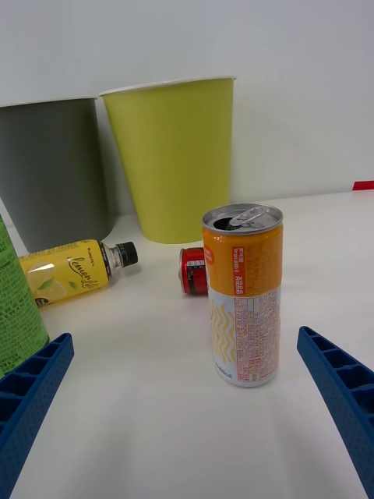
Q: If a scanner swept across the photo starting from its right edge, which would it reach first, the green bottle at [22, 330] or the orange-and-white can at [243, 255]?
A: The orange-and-white can.
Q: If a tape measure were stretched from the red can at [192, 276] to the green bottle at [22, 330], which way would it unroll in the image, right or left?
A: Left.
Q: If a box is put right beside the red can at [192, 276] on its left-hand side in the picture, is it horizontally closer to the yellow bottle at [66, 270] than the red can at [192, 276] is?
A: Yes.
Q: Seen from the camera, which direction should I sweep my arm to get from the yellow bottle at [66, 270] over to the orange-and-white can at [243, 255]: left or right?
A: Right.
